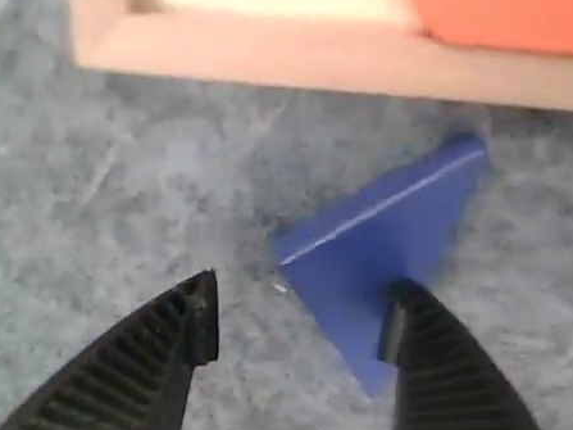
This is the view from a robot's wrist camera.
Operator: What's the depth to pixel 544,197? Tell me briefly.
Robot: I'd say 12.1cm.
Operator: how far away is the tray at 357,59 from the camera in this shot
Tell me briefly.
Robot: It's 9.9cm away.
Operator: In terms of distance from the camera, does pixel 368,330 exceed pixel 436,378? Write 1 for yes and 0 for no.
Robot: 1
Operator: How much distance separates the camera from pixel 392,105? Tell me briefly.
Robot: Pixel 392,105 sits about 11.2cm away.
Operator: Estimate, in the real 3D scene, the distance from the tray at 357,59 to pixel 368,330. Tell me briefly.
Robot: Estimated: 5.9cm.
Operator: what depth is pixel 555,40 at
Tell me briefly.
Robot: Looks like 9.7cm.
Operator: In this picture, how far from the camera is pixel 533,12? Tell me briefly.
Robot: Estimated at 9.5cm.
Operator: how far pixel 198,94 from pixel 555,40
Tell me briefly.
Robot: I get 6.3cm.
